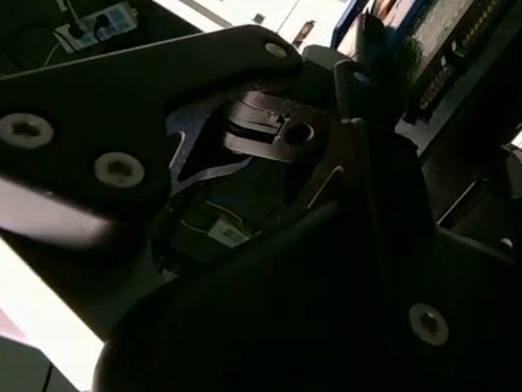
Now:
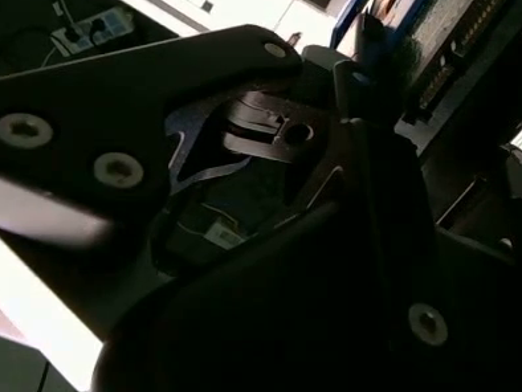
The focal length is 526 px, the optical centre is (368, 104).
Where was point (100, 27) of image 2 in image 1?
[104, 23]
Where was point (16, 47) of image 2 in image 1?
[20, 43]
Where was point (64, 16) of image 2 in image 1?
[68, 12]
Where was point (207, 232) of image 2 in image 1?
[210, 230]
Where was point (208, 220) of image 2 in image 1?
[211, 218]
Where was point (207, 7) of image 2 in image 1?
out of view
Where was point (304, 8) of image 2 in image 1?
out of view
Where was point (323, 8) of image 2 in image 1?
out of view
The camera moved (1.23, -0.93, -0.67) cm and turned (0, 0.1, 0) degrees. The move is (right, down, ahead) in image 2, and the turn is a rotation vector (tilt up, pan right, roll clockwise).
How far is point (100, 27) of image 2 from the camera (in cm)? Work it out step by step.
In image 1: (104, 23)
Lens distortion: small
Corrected for the turn = (104, 23) rotated by (0, -0.1, 0) degrees = (103, 23)
Parallax in y = 23 − 27 = -4 px, too small to triangulate
Depth by eye ≈ 139.1 cm
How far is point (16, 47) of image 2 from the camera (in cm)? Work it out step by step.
In image 1: (20, 43)
Lens distortion: small
Corrected for the turn = (20, 43) rotated by (0, -0.1, 0) degrees = (19, 43)
Parallax in y = 43 − 47 = -4 px, too small to triangulate
Depth by eye ≈ 143.1 cm
